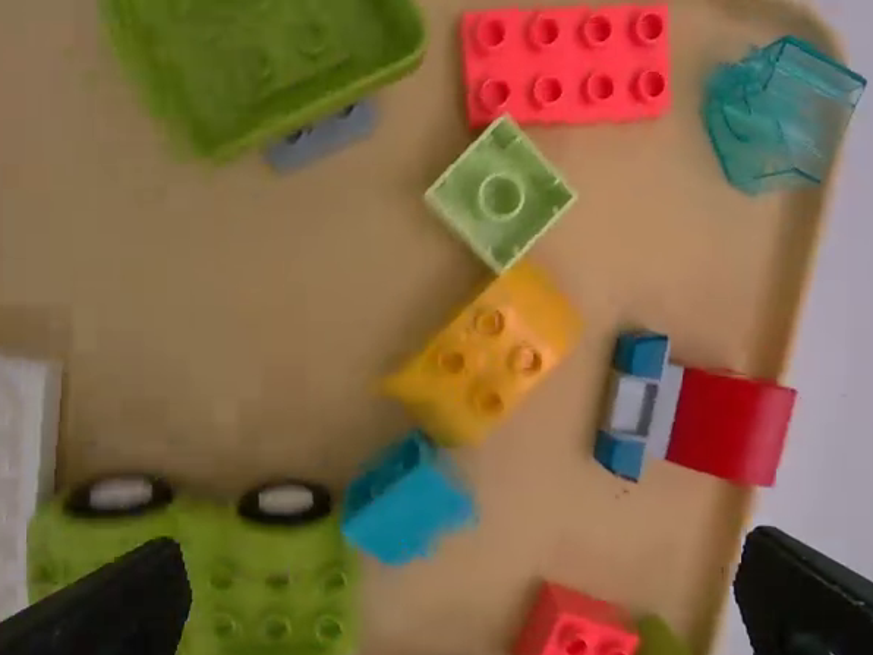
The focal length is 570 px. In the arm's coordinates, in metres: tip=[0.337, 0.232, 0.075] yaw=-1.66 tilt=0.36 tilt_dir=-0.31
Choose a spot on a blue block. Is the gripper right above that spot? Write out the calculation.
Blue block: pixel (405, 503)
Going straight down, the gripper lands at: (440, 437)
Offset right in the image ≈ -0.011 m
Offset up in the image ≈ -0.017 m
Image right, in the arm's axes = (cos(yaw), sin(yaw)) = (cos(-1.66), sin(-1.66)) = (-0.089, -0.996)
Image up, in the arm's axes = (-sin(yaw), cos(yaw)) = (0.996, -0.089)
Move = offset right · image right + offset up · image up = -0.011 · (-0.089, -0.996) + (-0.017) · (0.996, -0.089) = (-0.016, 0.012) m
Goal = tip + move = (0.337, 0.232) + (-0.016, 0.012) = (0.321, 0.244) m
Distance to move = √((-0.016)² + 0.012²) = 0.02000 m
Lined up (within 0.02 m)? 0.02000 ≥ 0.02, so no
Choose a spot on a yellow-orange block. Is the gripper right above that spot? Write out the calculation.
Yellow-orange block: pixel (485, 356)
Going straight down, the gripper lands at: (440, 437)
Offset right in the image ≈ 0.014 m
Offset up in the image ≈ 0.026 m
Image right, in the arm's axes = (cos(yaw), sin(yaw)) = (cos(-1.66), sin(-1.66)) = (-0.089, -0.996)
Image up, in the arm's axes = (-sin(yaw), cos(yaw)) = (0.996, -0.089)
Move = offset right · image right + offset up · image up = 0.014 · (-0.089, -0.996) + 0.026 · (0.996, -0.089) = (0.025, -0.016) m
Goal = tip + move = (0.337, 0.232) + (0.025, -0.016) = (0.362, 0.216) m
Distance to move = √(0.025² + (-0.016)²) = 0.030 m
Lined up (within 0.02 m)? 0.030 ≥ 0.02, so no
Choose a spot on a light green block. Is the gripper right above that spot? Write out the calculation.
Light green block: pixel (503, 194)
Going straight down, the gripper lands at: (440, 437)
Offset right in the image ≈ 0.018 m
Offset up in the image ≈ 0.074 m
Image right, in the arm's axes = (cos(yaw), sin(yaw)) = (cos(-1.66), sin(-1.66)) = (-0.089, -0.996)
Image up, in the arm's axes = (-sin(yaw), cos(yaw)) = (0.996, -0.089)
Move = offset right · image right + offset up · image up = 0.018 · (-0.089, -0.996) + 0.074 · (0.996, -0.089) = (0.072, -0.025) m
Goal = tip + move = (0.337, 0.232) + (0.072, -0.025) = (0.409, 0.207) m
Distance to move = √(0.072² + (-0.025)²) = 0.076 m
Lined up (within 0.02 m)? 0.076 ≥ 0.02, so no
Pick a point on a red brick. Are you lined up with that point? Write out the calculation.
Red brick: pixel (567, 62)
Going straight down, the gripper lands at: (440, 437)
Offset right in the image ≈ 0.039 m
Offset up in the image ≈ 0.114 m
Image right, in the arm's axes = (cos(yaw), sin(yaw)) = (cos(-1.66), sin(-1.66)) = (-0.089, -0.996)
Image up, in the arm's axes = (-sin(yaw), cos(yaw)) = (0.996, -0.089)
Move = offset right · image right + offset up · image up = 0.039 · (-0.089, -0.996) + 0.114 · (0.996, -0.089) = (0.110, -0.049) m
Goal = tip + move = (0.337, 0.232) + (0.110, -0.049) = (0.447, 0.183) m
Distance to move = √(0.110² + (-0.049)²) = 0.120 m
Lined up (within 0.02 m)? 0.120 ≥ 0.02, so no
